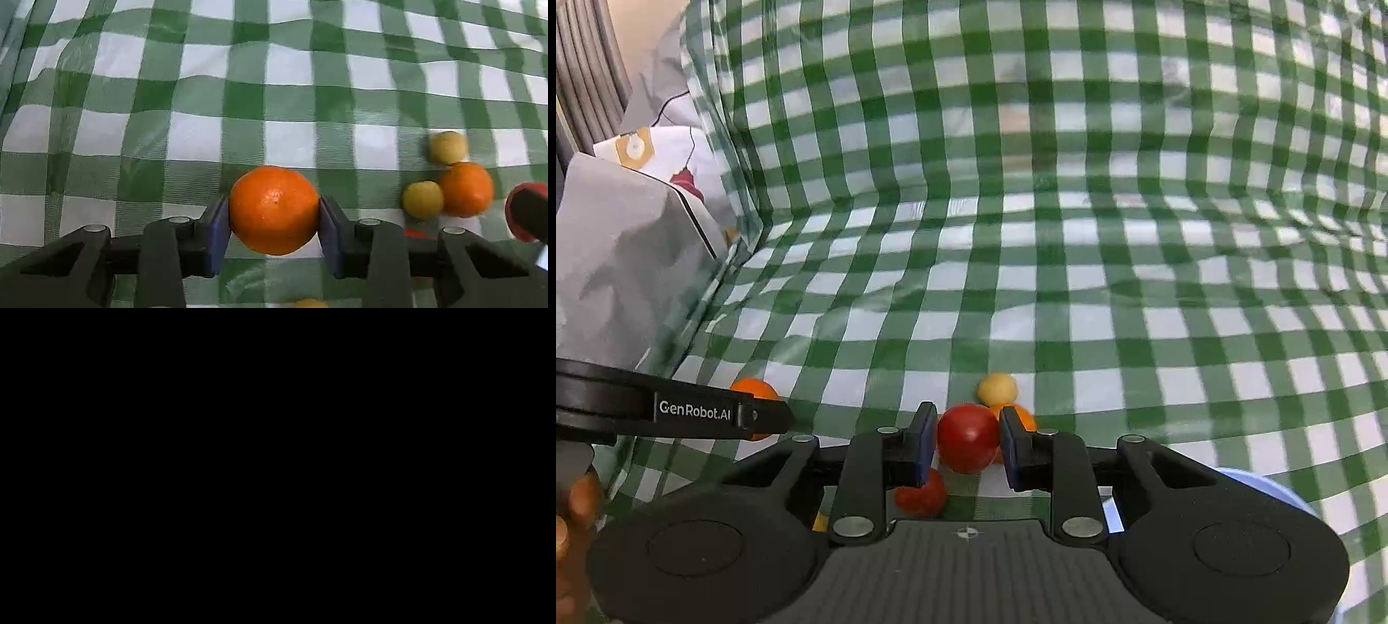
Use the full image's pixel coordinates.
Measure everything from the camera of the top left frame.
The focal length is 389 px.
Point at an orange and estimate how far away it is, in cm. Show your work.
Position in the image: (274, 209)
Endpoints: (274, 166), (274, 256)
Span in the image = 256 − 166 = 90 px
Physical span ≈ 3.4 cm
Distance = focal length × physical span ÷ span in the image = 389 × 3.4 ÷ 90 = 14.7 cm
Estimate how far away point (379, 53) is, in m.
0.297
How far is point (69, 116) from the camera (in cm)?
22.6
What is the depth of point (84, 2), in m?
0.281
